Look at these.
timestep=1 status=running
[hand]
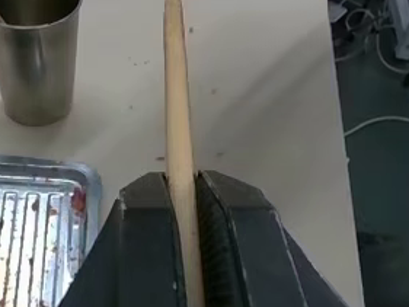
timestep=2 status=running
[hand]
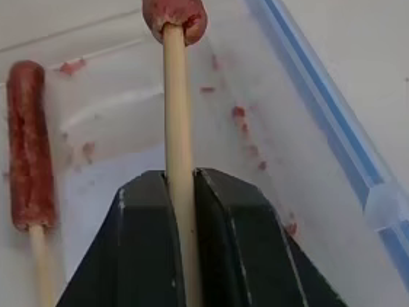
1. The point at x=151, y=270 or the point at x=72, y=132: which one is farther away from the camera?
The point at x=72, y=132.
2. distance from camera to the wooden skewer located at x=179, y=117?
10.4 cm.
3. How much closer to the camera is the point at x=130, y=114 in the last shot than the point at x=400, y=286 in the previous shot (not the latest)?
22.3 cm.
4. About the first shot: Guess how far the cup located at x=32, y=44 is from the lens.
30.5 cm.
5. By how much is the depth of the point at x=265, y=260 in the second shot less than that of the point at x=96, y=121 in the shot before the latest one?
28.9 cm.
